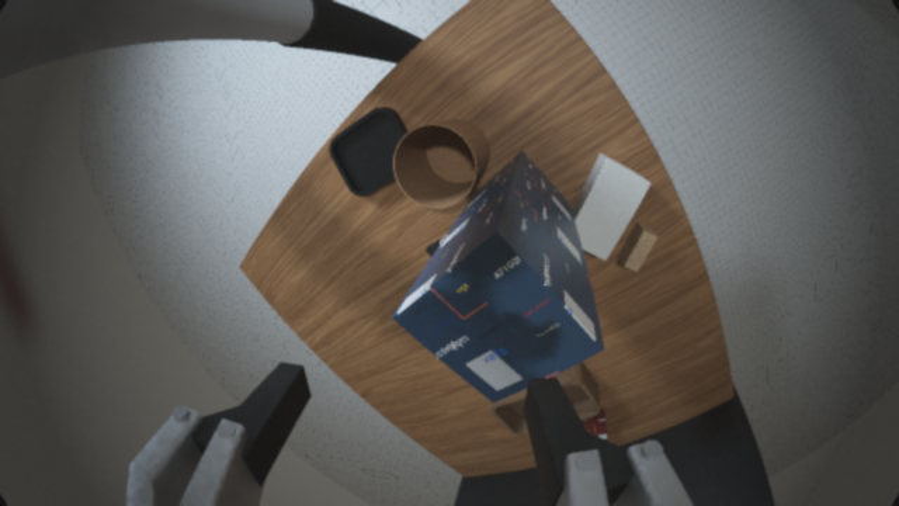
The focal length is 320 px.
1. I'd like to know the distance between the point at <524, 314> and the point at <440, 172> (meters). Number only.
0.283
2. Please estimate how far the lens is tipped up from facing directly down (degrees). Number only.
31
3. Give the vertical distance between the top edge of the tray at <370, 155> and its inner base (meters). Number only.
0.009
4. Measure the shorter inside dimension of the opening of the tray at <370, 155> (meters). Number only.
0.083
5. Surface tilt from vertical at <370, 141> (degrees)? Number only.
90
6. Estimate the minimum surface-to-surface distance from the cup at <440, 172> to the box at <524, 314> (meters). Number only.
0.011
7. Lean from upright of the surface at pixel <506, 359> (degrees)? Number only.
90
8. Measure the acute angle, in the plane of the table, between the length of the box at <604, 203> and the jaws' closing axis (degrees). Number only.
72
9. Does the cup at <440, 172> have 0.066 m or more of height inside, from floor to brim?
Yes.
